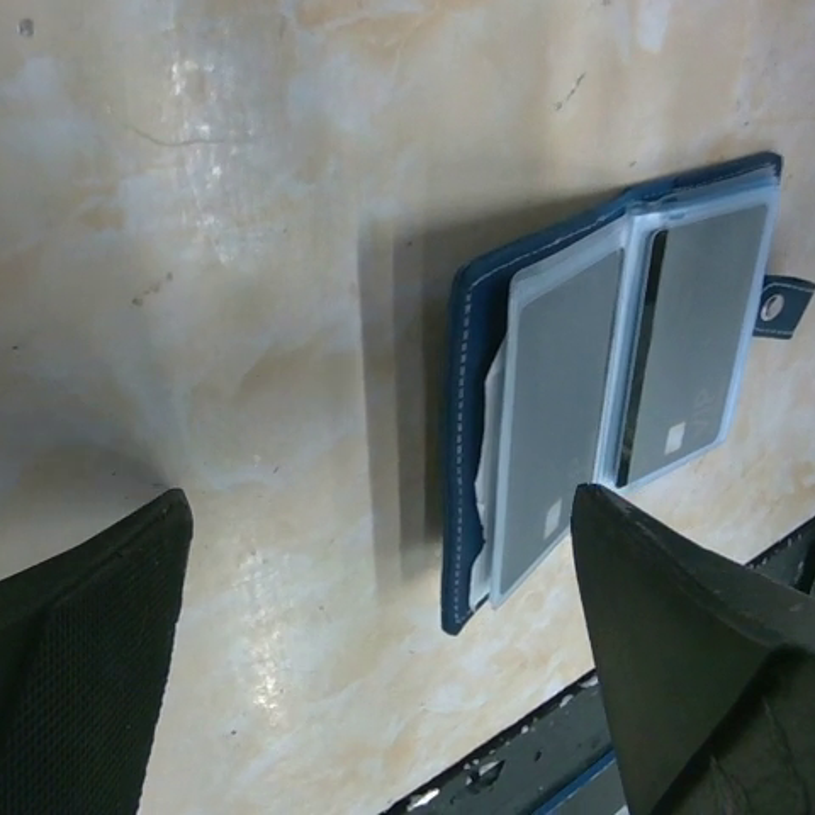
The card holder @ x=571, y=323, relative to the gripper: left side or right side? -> right
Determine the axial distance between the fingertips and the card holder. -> 53mm
